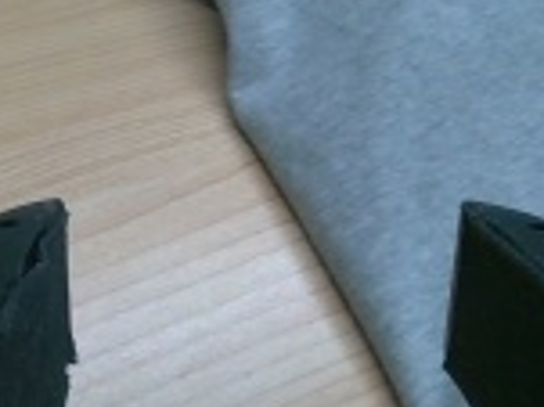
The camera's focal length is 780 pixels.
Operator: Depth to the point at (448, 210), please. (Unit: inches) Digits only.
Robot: 8.7
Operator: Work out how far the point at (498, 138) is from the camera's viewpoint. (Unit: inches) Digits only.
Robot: 9.4
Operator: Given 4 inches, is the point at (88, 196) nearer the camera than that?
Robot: No
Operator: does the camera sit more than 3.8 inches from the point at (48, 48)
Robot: Yes
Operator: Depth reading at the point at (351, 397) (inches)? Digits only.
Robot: 7.3
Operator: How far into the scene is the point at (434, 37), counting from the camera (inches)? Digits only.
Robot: 9.3
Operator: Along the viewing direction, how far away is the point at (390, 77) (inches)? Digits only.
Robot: 8.8
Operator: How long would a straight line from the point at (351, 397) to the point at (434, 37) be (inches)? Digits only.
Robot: 4.3
